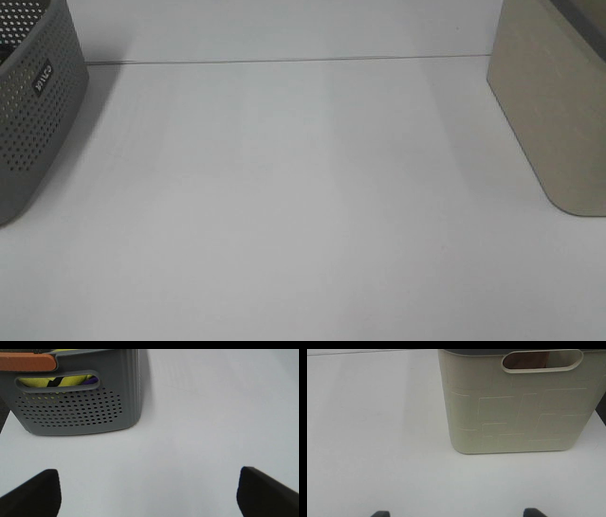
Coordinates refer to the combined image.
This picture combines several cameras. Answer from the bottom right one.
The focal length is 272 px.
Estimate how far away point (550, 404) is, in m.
0.380
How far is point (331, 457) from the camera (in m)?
0.474
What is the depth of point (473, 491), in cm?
42.2
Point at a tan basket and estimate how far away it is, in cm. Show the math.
Location: (526, 408)
Edge pixels: (444, 395), (602, 395)
Apparent size = 602 - 444 = 158 px
True size ≈ 21.9 cm
Distance = focal length * true size / apparent size = 272 * 21.9 / 158 = 37.7 cm
